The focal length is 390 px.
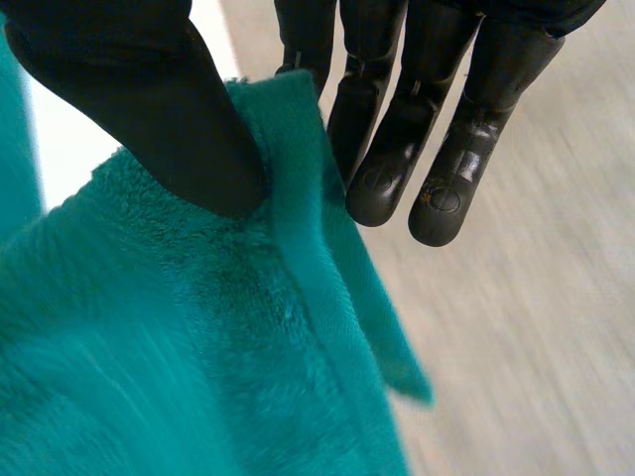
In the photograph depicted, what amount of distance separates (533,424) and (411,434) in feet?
0.510

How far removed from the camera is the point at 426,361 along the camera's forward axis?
54.1 centimetres

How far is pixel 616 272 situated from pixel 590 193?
100 millimetres

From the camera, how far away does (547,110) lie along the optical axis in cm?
51.1

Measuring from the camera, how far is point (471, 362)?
20.44 inches

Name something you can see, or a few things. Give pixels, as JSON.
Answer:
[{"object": "towel", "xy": [199, 347]}]

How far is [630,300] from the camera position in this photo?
0.460 metres

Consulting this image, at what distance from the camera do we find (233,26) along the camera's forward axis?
2.369ft

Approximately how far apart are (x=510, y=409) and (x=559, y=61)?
1.503ft

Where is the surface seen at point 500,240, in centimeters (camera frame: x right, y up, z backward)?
(24.8, -0.8, -51.9)

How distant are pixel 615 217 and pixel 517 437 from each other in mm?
301

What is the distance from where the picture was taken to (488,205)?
0.528 meters

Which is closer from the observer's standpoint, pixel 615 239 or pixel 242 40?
pixel 615 239

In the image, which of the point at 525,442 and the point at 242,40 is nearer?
the point at 525,442

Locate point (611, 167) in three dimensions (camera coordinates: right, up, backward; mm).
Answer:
(368, 84, -478)

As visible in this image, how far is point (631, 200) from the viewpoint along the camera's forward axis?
1.534 feet

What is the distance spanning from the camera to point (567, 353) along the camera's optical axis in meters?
0.479

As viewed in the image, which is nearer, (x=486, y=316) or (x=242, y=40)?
(x=486, y=316)
